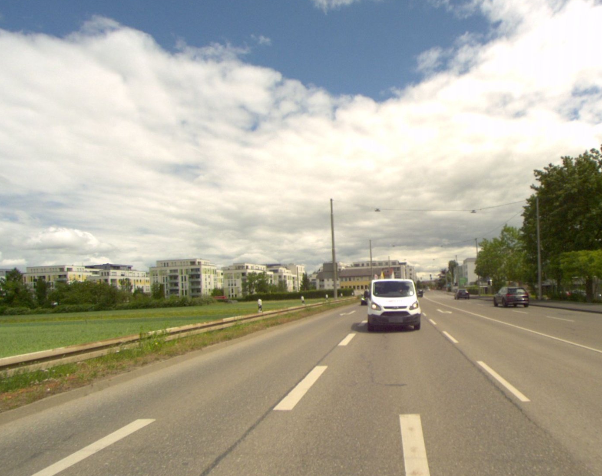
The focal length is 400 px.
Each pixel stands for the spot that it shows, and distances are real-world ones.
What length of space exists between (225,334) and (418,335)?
252 inches

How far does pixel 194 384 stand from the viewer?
771 centimetres

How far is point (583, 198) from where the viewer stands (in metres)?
34.3

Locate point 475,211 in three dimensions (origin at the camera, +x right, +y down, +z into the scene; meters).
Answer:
(16.64, -2.59, 35.68)

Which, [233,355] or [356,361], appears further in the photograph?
[233,355]

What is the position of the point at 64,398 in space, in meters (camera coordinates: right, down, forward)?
(-3.42, 2.44, 6.59)

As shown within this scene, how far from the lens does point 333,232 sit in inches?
1515

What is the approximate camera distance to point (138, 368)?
8458 millimetres

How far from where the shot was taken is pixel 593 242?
1286 inches

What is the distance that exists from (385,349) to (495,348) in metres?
2.99

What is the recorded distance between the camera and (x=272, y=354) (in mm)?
10685

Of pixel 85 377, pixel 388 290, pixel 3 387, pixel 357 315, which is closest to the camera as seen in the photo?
pixel 3 387

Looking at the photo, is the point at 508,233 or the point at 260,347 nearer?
the point at 260,347

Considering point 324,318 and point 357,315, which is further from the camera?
point 357,315

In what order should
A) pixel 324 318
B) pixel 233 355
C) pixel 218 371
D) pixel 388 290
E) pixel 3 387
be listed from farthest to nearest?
pixel 324 318, pixel 388 290, pixel 233 355, pixel 218 371, pixel 3 387

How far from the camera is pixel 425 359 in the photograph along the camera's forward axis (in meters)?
8.59

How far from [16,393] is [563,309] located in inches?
1047

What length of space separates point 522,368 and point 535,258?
39475mm

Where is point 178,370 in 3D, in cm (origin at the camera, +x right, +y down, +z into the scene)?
(-258, 294, 920)

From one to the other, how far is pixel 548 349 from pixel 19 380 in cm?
1057

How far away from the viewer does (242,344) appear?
12.8 meters

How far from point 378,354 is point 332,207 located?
29539mm

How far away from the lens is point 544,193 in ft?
121
